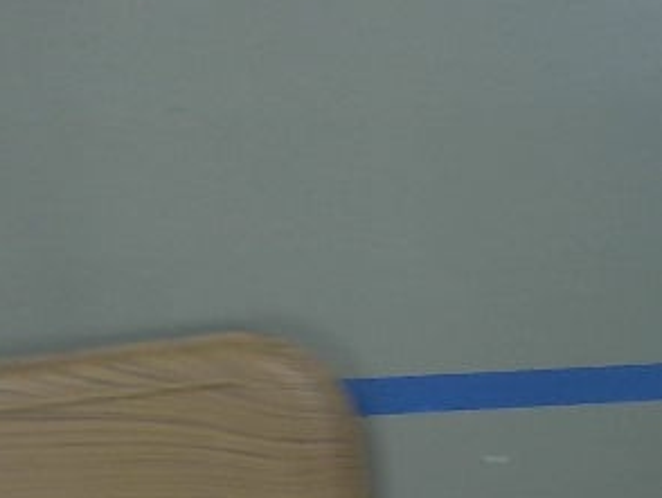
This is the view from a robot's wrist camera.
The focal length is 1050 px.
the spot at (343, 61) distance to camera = 12 in.
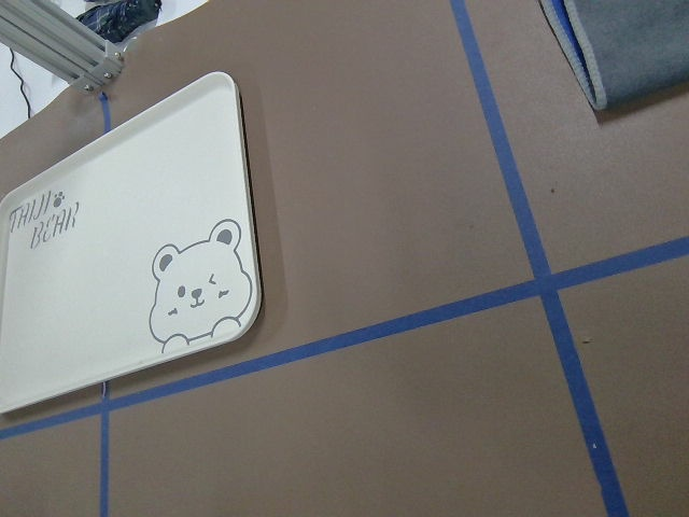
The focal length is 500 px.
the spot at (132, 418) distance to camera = 17 in.
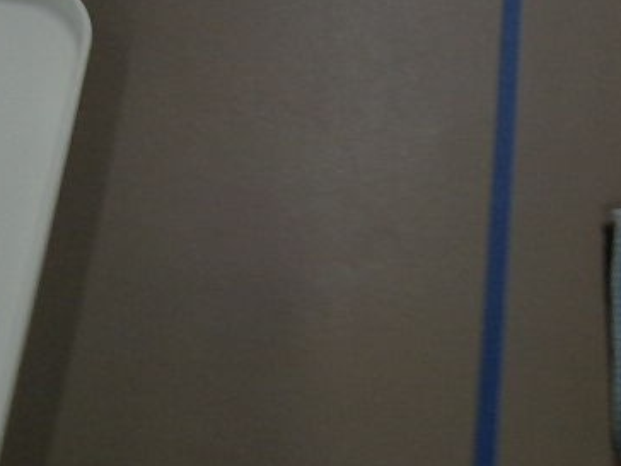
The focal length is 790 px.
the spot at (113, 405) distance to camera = 13 in.
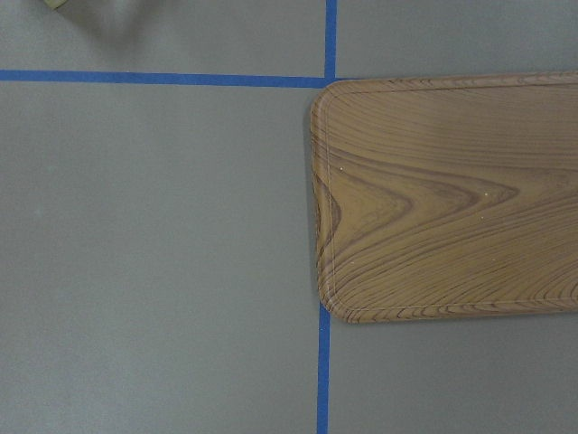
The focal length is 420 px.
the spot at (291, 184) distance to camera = 15 in.
